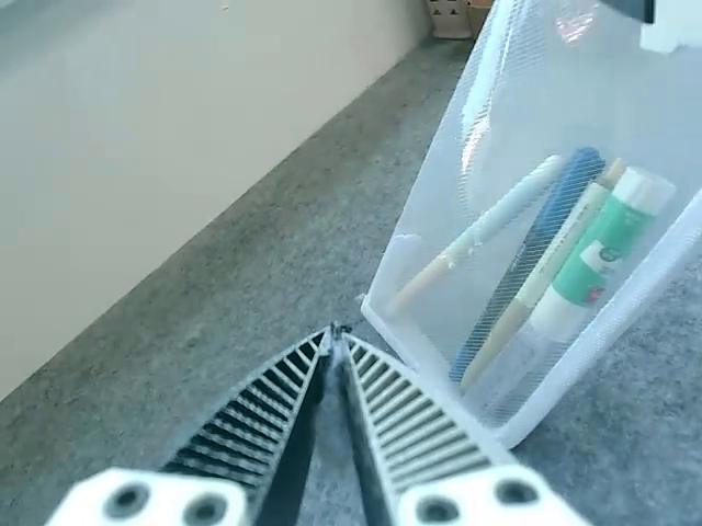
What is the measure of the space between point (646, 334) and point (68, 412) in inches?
16.38

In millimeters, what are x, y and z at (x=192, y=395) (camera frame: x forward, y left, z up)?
(363, 116, -95)

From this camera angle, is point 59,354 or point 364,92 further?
point 364,92

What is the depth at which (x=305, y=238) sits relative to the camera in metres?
0.437

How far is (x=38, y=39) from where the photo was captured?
14.89 inches

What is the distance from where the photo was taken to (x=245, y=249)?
459 millimetres

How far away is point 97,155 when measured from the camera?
43.1cm

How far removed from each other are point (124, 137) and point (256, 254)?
0.155 meters

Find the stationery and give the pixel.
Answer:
(570, 259)

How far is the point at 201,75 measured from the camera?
467mm

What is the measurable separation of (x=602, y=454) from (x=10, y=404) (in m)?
0.465

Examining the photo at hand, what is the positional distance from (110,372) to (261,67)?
1.053ft

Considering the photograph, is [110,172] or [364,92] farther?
[364,92]

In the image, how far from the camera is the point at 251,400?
10.5 cm

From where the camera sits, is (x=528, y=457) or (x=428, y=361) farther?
(x=428, y=361)

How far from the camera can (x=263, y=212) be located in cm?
48.9

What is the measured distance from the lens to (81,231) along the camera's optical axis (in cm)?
44.4

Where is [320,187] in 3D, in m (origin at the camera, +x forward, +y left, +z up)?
(0.481, 0.030, 0.075)
